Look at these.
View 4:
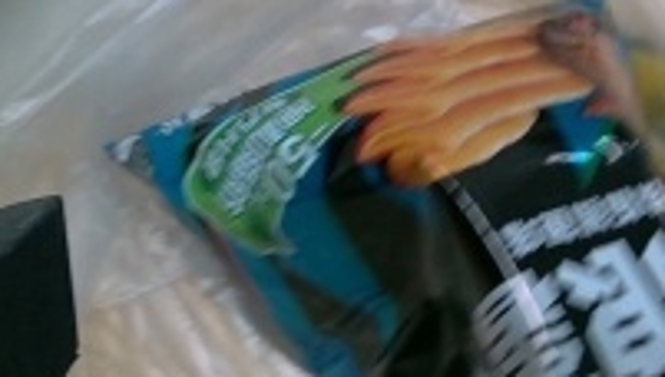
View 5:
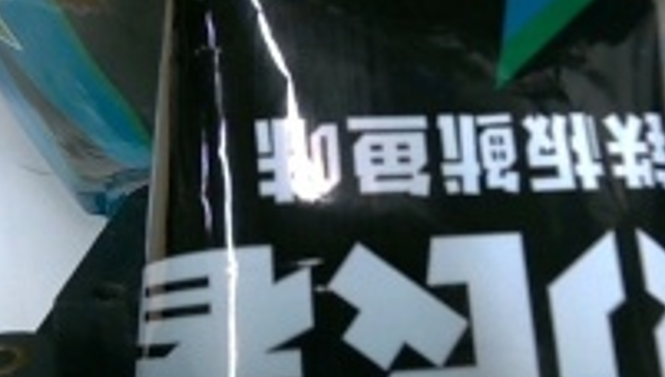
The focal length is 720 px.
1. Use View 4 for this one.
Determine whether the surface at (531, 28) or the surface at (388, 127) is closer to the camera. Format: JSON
{"value": "surface at (388, 127)"}
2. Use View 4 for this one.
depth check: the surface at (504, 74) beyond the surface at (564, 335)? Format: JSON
{"value": true}
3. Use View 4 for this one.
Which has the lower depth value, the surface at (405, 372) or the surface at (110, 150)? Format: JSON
{"value": "surface at (405, 372)"}
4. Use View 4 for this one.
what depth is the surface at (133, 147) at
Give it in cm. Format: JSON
{"value_cm": 21}
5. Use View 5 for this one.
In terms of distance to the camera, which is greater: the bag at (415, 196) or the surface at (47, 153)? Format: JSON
{"value": "surface at (47, 153)"}
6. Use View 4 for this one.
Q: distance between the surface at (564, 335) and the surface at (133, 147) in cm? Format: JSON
{"value_cm": 13}
